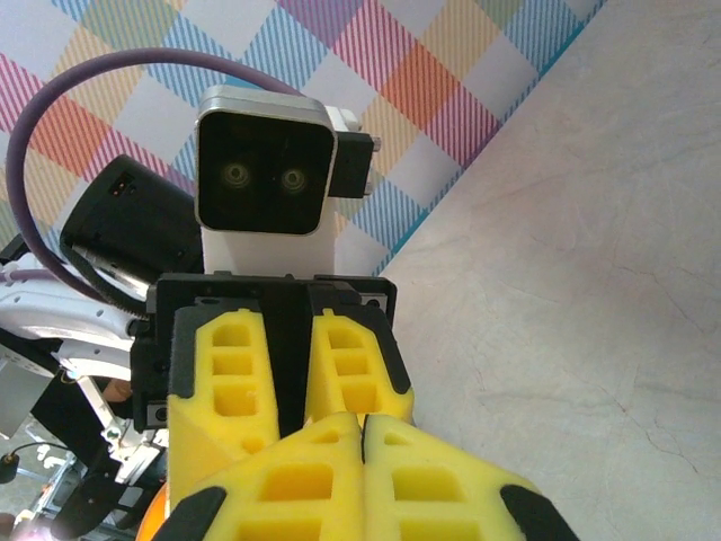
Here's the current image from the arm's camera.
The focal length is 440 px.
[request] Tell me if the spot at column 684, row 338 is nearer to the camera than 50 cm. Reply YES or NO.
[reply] YES
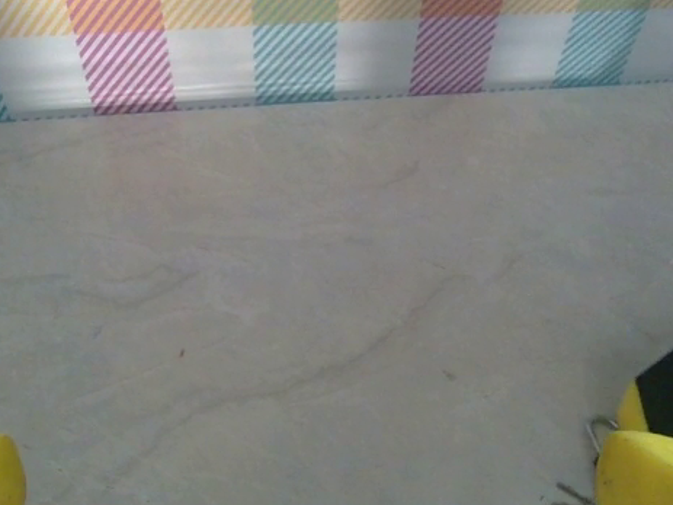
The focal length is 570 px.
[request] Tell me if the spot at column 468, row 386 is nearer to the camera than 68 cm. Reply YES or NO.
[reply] YES
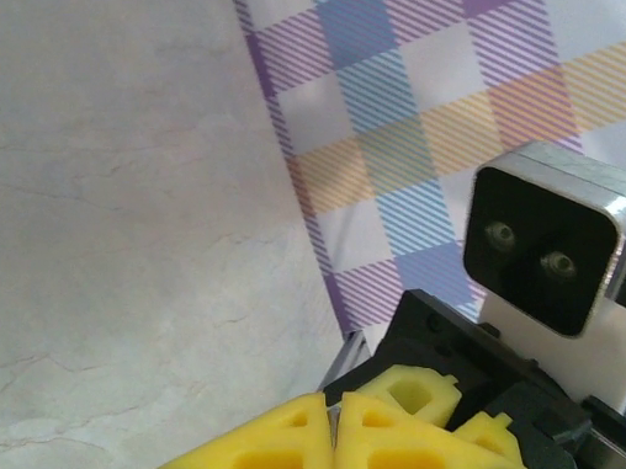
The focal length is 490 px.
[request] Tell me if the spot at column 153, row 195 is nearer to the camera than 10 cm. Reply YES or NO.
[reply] NO
